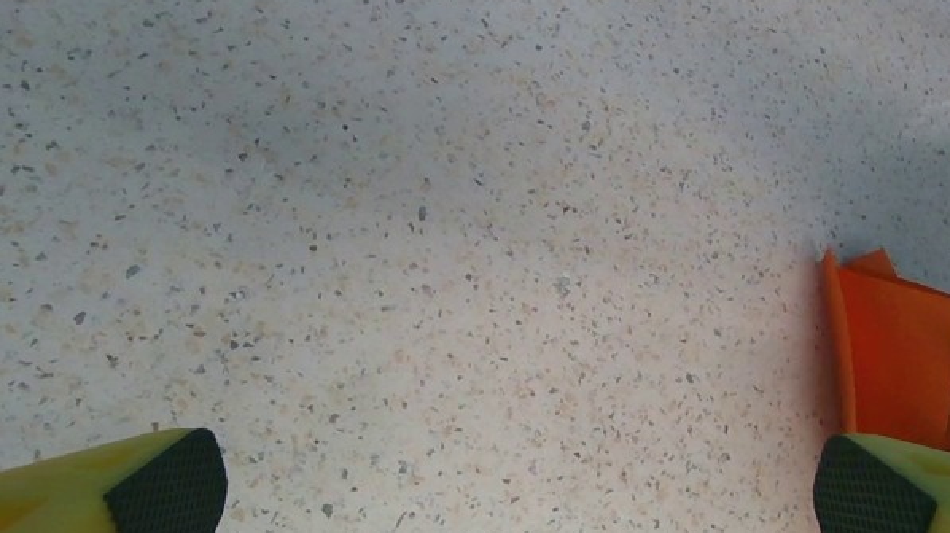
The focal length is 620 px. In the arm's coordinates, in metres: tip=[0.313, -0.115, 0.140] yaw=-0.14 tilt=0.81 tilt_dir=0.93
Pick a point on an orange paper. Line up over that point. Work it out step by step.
Orange paper: at (896, 328)
Where the gripper would land: (345, 412)
Error right in the image ≈ 0.253 m
Error up in the image ≈ 0.036 m
Image right, in the arm's axes = (cos(yaw), sin(yaw)) = (cos(-0.14), sin(-0.14)) = (0.990, -0.140)
Image up, in the arm's axes = (-sin(yaw), cos(yaw)) = (0.140, 0.990)
Move = error right * image right + error up * image up = 0.253 * (0.990, -0.140) + 0.036 * (0.140, 0.990) = (0.256, 0.000) m
Target = tip + move = (0.313, -0.115) + (0.256, 0.000) = (0.569, -0.115) m
Length of the move = sqrt(0.256^2 + 0.000^2) = 0.256 m
Lined up to begin with (within 0.02 m)? 0.256 >= 0.02, so no
